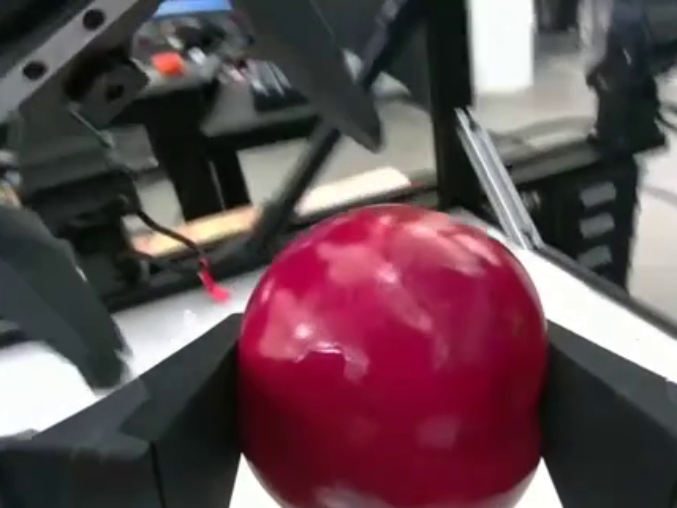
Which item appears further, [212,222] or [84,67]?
[212,222]

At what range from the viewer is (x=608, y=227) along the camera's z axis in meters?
0.601

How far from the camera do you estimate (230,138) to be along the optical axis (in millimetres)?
834

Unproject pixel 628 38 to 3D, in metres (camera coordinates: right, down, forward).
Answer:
(0.305, -0.226, 0.529)

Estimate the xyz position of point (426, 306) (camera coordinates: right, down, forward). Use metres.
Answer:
(0.014, 0.008, 0.082)

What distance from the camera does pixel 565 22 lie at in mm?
4302

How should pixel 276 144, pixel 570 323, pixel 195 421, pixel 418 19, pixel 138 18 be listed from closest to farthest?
pixel 195 421, pixel 138 18, pixel 570 323, pixel 418 19, pixel 276 144

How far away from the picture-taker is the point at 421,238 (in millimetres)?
89

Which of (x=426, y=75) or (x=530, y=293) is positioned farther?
(x=426, y=75)

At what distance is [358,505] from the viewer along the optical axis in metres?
0.084

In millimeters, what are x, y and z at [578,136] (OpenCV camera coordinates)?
(297, -145, 629)

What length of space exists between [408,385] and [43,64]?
125 millimetres

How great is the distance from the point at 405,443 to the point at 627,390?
0.033 m

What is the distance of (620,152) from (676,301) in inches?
46.96

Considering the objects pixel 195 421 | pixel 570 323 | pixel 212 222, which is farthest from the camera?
pixel 212 222

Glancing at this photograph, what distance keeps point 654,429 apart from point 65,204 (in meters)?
0.451

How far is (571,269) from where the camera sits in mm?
413

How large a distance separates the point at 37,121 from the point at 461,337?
1.383 ft

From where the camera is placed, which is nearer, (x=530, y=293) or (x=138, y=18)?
(x=530, y=293)

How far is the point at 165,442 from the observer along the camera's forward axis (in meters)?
0.063

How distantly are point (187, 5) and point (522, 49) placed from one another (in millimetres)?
3247

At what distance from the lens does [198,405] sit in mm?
74

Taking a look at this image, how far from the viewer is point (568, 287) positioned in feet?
1.287
